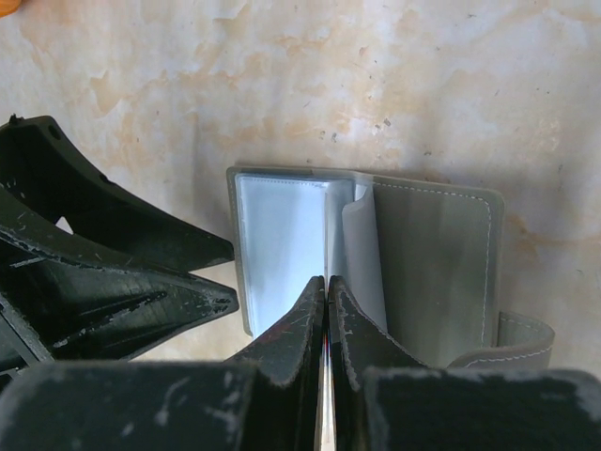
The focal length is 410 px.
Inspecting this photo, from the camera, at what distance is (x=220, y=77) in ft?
0.754

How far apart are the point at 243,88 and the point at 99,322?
0.134m

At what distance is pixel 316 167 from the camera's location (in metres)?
0.198

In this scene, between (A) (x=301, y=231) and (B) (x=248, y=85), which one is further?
(B) (x=248, y=85)

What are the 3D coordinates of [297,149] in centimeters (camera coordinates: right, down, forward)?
(-0.1, -3.8, 20.4)

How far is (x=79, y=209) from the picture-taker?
0.719ft

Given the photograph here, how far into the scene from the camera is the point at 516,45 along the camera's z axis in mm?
131

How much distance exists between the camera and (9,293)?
0.169 meters

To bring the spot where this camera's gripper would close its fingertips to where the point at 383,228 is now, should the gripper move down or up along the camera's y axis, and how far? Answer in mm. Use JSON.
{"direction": "up", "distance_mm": 20}

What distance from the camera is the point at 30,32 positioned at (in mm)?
373

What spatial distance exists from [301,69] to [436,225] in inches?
3.83

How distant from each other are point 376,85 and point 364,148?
0.088ft

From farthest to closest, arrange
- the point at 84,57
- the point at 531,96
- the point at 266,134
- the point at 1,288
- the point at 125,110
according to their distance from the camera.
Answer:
the point at 84,57, the point at 125,110, the point at 266,134, the point at 1,288, the point at 531,96

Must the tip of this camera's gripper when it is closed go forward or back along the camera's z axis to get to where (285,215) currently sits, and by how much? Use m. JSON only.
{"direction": "forward", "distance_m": 0.052}

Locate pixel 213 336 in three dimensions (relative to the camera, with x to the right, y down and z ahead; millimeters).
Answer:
(-60, 78, 291)

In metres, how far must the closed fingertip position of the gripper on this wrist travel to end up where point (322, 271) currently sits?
0.042

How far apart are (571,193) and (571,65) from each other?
1.63 inches

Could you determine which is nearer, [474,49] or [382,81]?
[474,49]

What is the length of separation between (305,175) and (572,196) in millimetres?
115

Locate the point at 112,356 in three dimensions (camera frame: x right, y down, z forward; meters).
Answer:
(-0.086, 0.060, 0.194)

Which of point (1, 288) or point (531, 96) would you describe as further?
point (1, 288)

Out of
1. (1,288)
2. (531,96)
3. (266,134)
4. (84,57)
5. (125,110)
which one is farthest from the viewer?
(84,57)

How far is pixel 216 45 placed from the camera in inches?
8.90

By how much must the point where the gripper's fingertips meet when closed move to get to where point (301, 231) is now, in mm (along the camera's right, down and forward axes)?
(-9, -19, 46)

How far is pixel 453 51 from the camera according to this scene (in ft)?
0.477

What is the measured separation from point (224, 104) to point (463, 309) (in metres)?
0.165

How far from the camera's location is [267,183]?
0.205m
